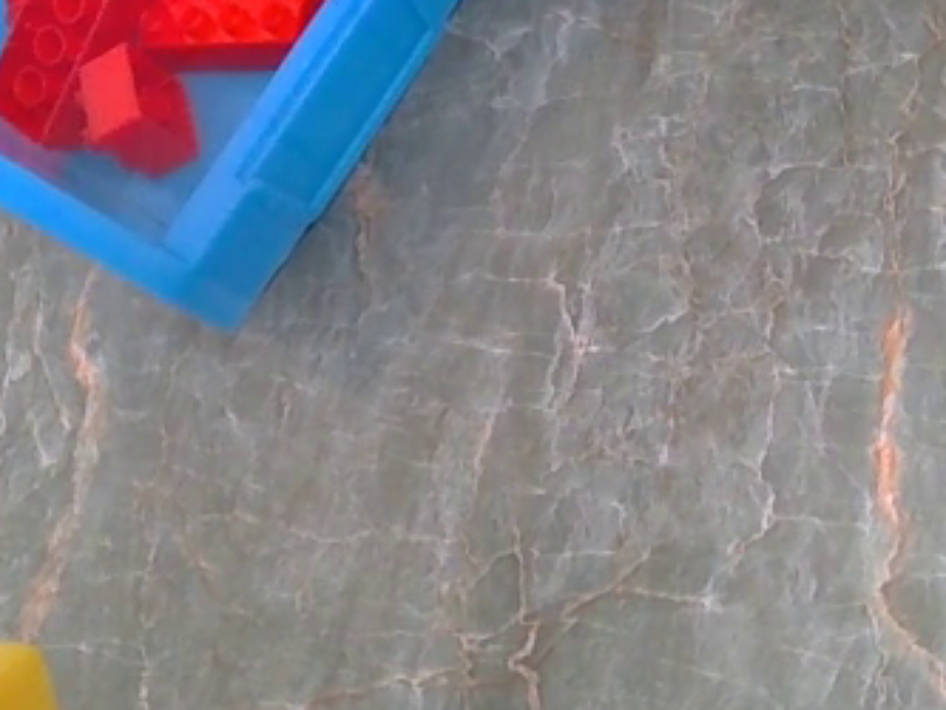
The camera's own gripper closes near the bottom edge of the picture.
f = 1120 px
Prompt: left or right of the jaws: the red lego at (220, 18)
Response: Left

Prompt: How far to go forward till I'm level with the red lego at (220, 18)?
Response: 29.8 centimeters

